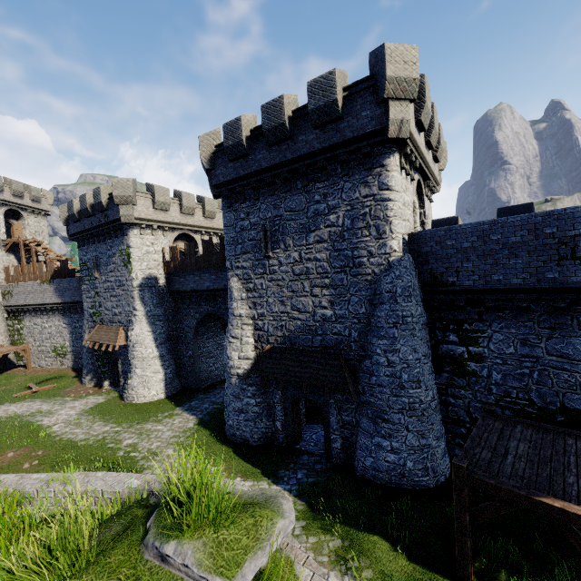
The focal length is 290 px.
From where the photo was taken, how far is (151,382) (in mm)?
22859

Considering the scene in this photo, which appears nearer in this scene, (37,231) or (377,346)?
(377,346)

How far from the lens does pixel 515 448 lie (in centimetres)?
839

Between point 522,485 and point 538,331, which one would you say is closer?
point 522,485

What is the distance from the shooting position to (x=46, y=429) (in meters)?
19.2

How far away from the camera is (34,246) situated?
35.0m

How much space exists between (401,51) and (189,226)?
21.1 meters

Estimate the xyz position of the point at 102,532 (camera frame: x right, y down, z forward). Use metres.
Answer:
(-2.80, 3.59, 4.32)

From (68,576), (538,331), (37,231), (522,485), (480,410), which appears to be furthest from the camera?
(37,231)

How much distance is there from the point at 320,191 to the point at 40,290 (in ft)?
117

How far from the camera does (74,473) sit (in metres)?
6.41

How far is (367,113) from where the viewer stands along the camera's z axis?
11.4 metres

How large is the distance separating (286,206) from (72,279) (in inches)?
1127

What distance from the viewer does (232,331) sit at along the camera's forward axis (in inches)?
651

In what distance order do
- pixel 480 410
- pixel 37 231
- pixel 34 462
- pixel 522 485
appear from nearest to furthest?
pixel 522 485, pixel 480 410, pixel 34 462, pixel 37 231

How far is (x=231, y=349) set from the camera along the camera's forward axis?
16.5 m

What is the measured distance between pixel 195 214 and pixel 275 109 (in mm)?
16220

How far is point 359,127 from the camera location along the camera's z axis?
11641 millimetres

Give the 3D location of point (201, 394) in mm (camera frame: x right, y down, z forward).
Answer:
(-7219, 8392, 23453)

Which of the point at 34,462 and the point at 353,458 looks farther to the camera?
the point at 34,462

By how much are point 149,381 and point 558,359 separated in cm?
2454

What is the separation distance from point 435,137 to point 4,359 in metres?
46.2

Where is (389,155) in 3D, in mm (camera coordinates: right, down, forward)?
(3981, -5398, 11633)
